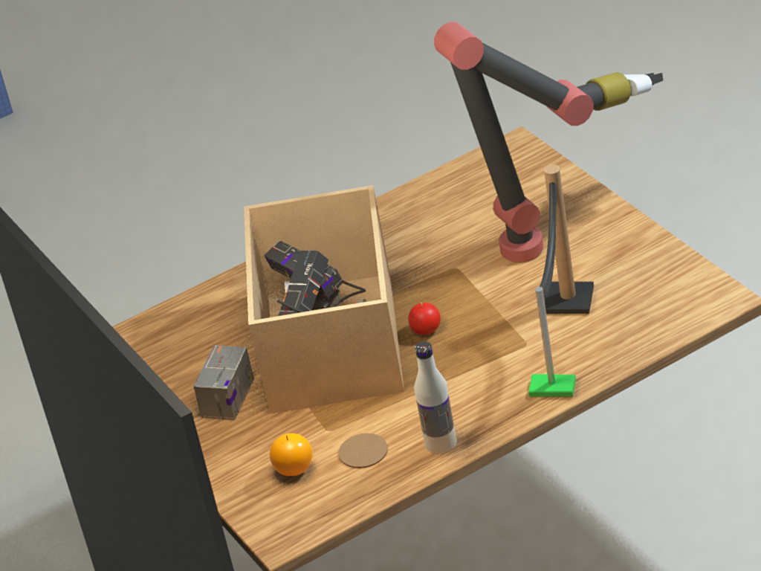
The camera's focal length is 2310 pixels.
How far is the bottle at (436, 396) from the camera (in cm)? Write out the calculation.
True size ≈ 5.9 cm
Endpoints: (416, 400), (448, 394)
Size in pixels = sqrt((448 - 416)^2 + (400 - 394)^2) = 33 px
Depth = focal length * true size / size in pixels = 2310 * 5.9 / 33 = 413.0 cm
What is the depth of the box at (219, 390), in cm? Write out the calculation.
True size ≈ 14.9 cm
Endpoints: (207, 417), (240, 347)
Size in pixels = sqrt((240 - 207)^2 + (417 - 347)^2) = 77 px
Depth = focal length * true size / size in pixels = 2310 * 14.9 / 77 = 447.0 cm
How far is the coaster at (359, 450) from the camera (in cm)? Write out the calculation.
True size ≈ 9.1 cm
Endpoints: (339, 456), (386, 444)
Size in pixels = sqrt((386 - 339)^2 + (456 - 444)^2) = 49 px
Depth = focal length * true size / size in pixels = 2310 * 9.1 / 49 = 429.0 cm
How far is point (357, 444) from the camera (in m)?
4.30
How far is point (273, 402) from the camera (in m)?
4.40
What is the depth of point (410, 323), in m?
4.51
